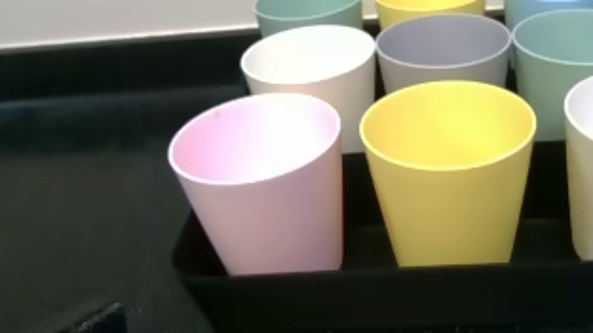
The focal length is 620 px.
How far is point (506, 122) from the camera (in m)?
0.287
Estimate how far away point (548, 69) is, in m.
0.320
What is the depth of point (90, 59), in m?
0.495
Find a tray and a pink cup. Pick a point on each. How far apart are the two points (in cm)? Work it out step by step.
Tray: pixel (459, 297), depth: about 27.4 cm
Pink cup: pixel (261, 185), depth: about 24.3 cm
Offset in the image plane: about 9.6 cm
Depth offset = 27.4 - 24.3 = 3.1 cm
Total distance = sqrt(offset in the image plane^2 + depth offset^2) = sqrt(9.6^2 + 3.1^2) = 10.1 cm
